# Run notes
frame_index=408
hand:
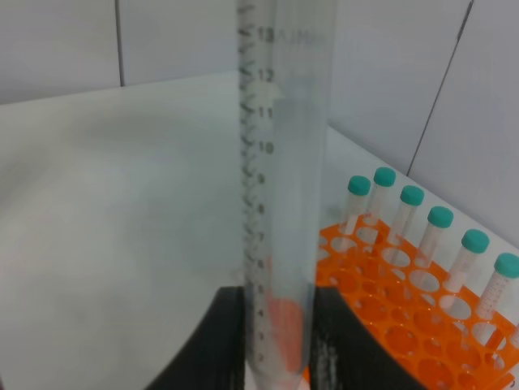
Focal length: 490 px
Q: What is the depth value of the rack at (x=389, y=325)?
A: 433 mm
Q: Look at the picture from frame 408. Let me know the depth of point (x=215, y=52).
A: 945 mm
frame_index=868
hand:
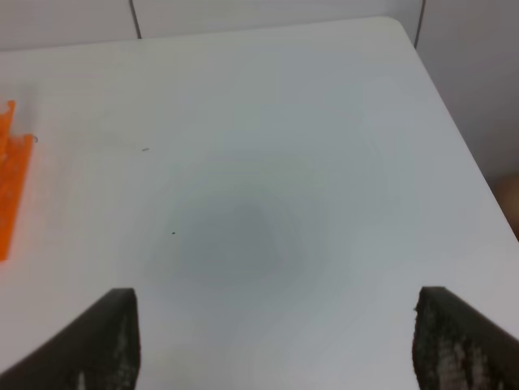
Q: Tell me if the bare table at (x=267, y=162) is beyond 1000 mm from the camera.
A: No
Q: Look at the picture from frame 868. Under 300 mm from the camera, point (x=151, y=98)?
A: No
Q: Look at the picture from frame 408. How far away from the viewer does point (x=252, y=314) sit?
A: 112 mm
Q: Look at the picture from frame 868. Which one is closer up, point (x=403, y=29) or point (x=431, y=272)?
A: Point (x=431, y=272)
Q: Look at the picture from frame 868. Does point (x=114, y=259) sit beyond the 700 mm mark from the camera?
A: No
